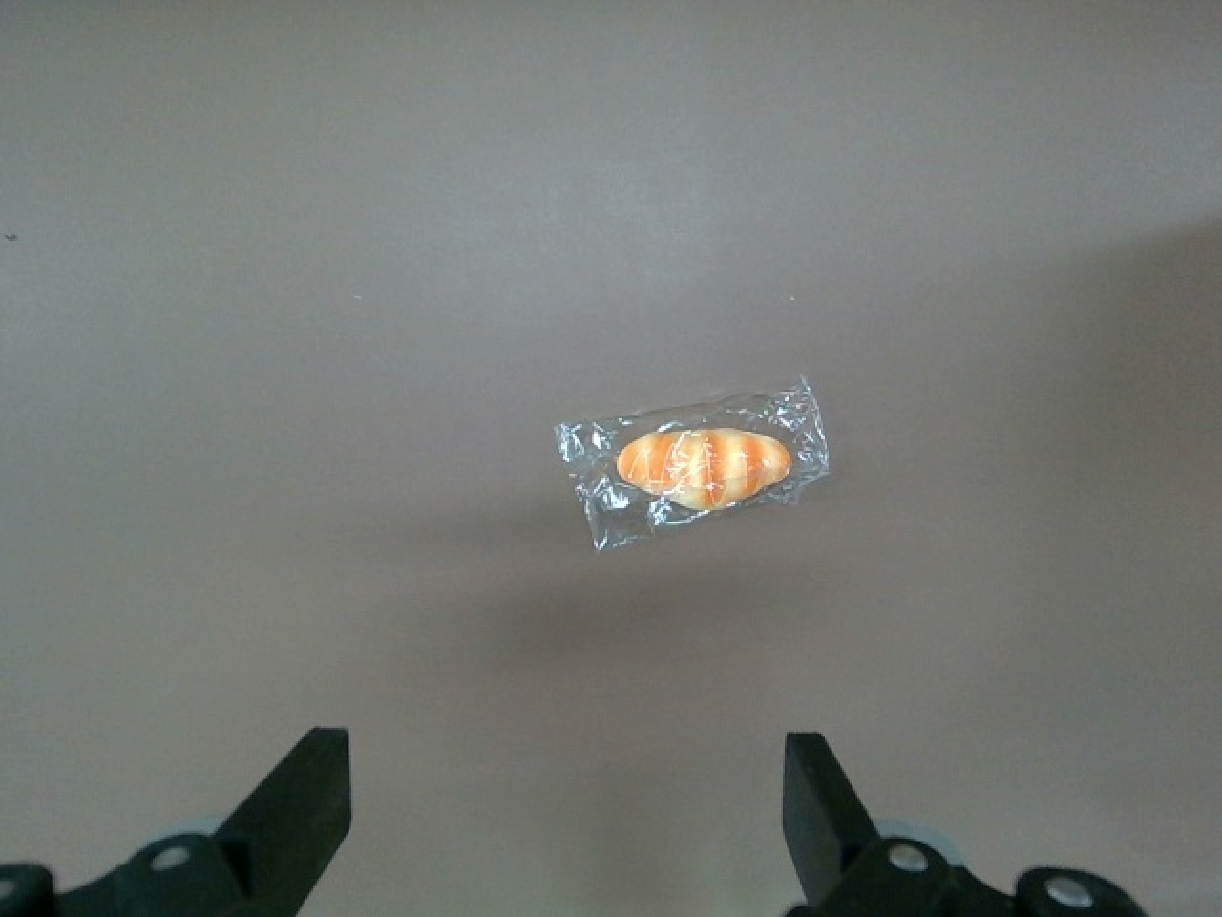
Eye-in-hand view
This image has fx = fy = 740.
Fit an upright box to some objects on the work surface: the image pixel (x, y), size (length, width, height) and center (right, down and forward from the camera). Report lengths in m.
- plastic wrapped bread roll: [640, 476]; [0.204, 0.100, 0.030]; [0.068, 0.007, 0.574] m

